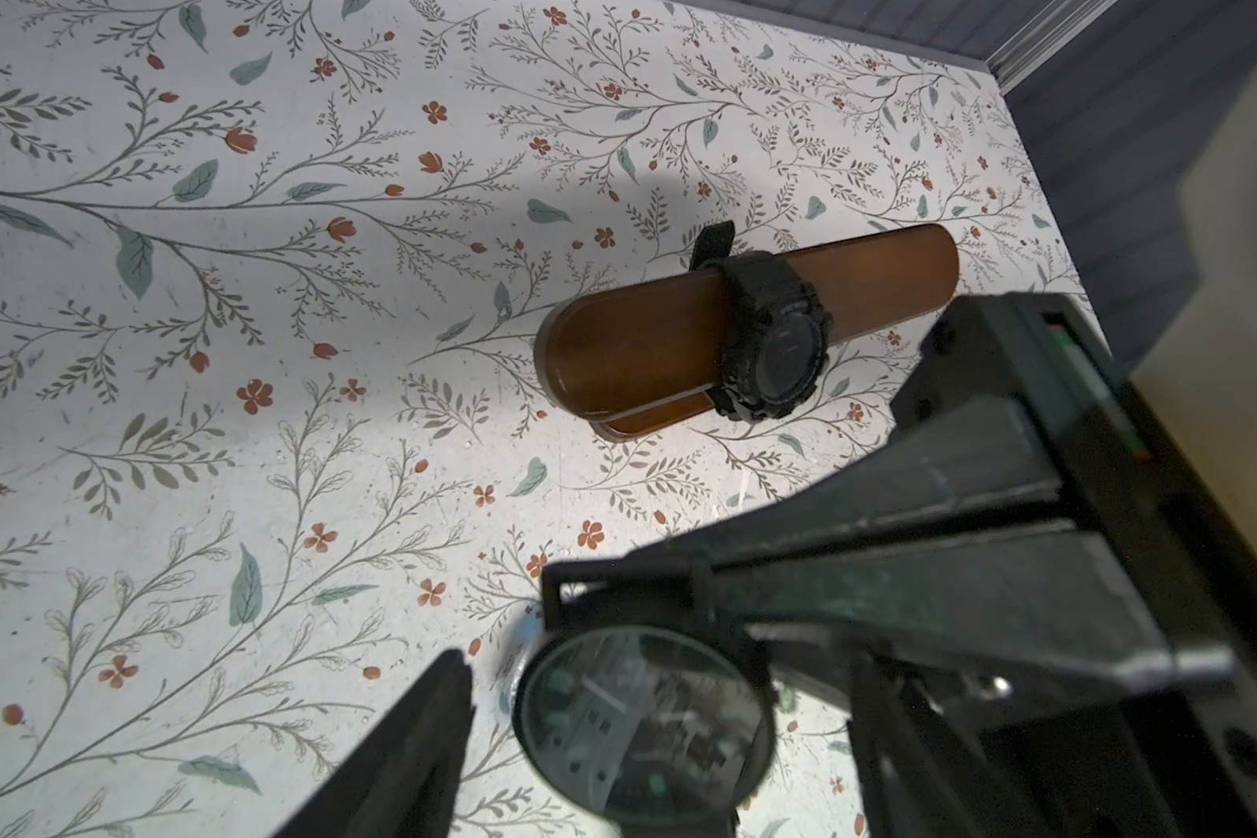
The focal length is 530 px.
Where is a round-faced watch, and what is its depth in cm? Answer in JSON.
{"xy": [643, 721], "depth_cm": 8.2}
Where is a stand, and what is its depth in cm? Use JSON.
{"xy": [630, 347], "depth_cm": 19.8}
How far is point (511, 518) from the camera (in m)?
0.312
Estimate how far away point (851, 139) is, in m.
0.544
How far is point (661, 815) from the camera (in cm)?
8.2
